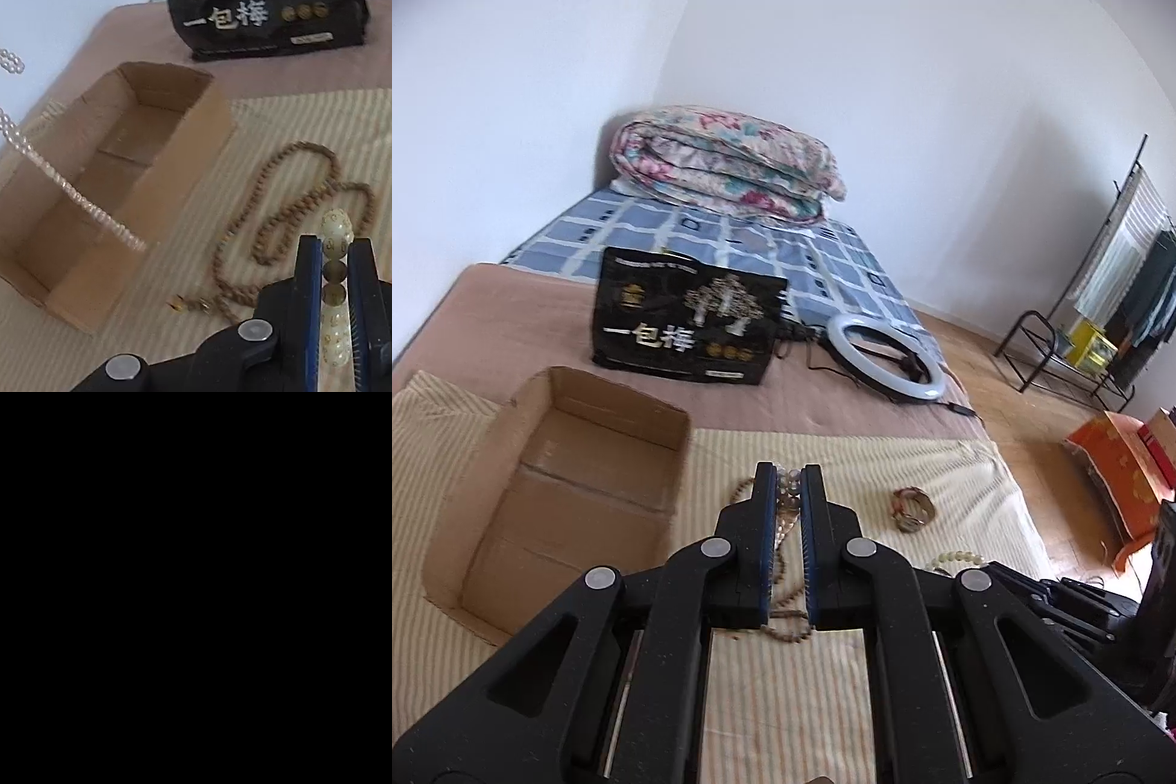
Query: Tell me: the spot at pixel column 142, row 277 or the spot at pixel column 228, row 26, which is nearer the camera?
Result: the spot at pixel column 142, row 277
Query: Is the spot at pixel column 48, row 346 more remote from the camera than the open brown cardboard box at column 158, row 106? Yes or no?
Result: no
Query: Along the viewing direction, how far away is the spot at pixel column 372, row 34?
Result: about 16.9 inches
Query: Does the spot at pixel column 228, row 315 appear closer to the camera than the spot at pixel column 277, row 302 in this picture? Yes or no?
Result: no
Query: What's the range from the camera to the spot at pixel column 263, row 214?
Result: about 13.3 inches
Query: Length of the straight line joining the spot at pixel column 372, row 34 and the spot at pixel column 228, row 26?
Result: about 6.8 inches
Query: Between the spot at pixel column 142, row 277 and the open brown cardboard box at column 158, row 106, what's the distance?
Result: about 8.5 inches
